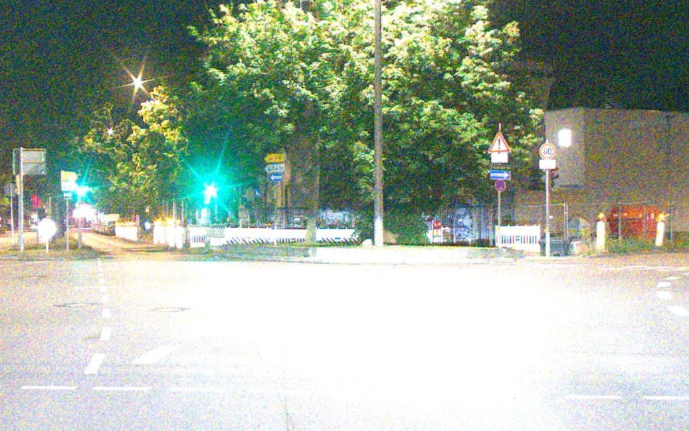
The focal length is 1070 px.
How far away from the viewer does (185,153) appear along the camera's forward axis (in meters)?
55.8

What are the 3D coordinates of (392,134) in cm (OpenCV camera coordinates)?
(190, -311, 4314)

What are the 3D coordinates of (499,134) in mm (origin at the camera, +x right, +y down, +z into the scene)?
(6804, -3397, 47386)

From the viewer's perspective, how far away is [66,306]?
18.6 metres

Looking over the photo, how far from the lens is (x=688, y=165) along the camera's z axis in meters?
79.6

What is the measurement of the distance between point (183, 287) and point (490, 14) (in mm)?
28182

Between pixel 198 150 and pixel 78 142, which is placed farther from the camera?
pixel 78 142

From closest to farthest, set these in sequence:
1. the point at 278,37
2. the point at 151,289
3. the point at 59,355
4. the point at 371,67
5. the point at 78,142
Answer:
the point at 59,355, the point at 151,289, the point at 278,37, the point at 371,67, the point at 78,142

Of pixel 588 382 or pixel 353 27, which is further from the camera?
pixel 353 27

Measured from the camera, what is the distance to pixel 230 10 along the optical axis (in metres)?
42.0

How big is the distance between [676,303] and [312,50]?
75.6 feet

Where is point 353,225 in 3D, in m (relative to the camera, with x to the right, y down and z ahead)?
(0.41, 0.49, 53.00)

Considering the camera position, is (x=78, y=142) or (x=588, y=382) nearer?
(x=588, y=382)

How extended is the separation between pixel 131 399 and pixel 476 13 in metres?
36.6

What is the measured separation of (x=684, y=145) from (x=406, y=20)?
42612 mm

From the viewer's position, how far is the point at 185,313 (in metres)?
17.1

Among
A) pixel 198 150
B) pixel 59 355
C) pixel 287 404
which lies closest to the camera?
pixel 287 404

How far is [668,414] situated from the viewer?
28.0 ft

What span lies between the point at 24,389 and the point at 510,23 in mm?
38560

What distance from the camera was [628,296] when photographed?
19.6 meters

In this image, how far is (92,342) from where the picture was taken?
1313 centimetres

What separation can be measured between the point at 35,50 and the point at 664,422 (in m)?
54.9

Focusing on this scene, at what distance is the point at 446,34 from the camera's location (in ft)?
145
